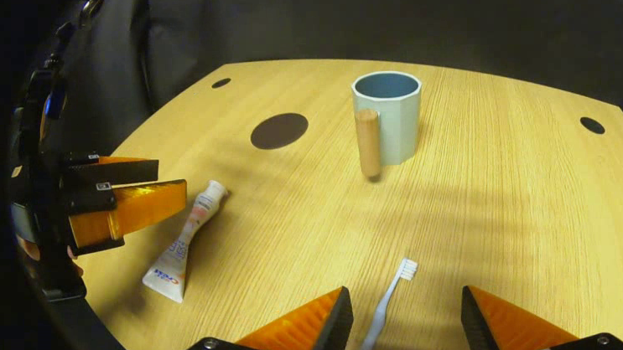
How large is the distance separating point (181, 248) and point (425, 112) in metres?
0.413

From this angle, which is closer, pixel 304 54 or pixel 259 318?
pixel 259 318

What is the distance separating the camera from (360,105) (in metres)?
0.272

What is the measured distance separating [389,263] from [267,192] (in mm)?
179

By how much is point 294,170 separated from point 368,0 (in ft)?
1.411

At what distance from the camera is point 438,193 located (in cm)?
27.9

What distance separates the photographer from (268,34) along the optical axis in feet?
2.127

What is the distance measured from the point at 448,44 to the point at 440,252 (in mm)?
477

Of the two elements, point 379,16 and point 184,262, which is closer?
point 184,262

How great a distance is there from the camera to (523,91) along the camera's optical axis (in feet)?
1.277

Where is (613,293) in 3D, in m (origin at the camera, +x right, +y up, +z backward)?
(0.295, -0.151, -0.112)

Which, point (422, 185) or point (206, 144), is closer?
point (422, 185)

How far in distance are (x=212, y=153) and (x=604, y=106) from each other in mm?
811

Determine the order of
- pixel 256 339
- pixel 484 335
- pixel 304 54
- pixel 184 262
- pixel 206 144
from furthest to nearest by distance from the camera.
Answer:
1. pixel 304 54
2. pixel 206 144
3. pixel 184 262
4. pixel 256 339
5. pixel 484 335

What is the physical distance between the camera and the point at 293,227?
29.1 cm

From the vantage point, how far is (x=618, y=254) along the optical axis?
5.33 inches

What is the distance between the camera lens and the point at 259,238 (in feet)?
0.959

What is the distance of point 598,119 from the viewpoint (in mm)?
282

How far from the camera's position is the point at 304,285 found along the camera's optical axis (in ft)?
0.786

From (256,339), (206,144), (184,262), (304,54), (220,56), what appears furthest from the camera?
(220,56)

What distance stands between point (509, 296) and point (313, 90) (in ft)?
1.645

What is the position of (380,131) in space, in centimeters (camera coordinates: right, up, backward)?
(7.4, 5.6, -28.6)

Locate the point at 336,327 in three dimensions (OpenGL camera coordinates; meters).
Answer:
(0.006, -0.086, -0.114)
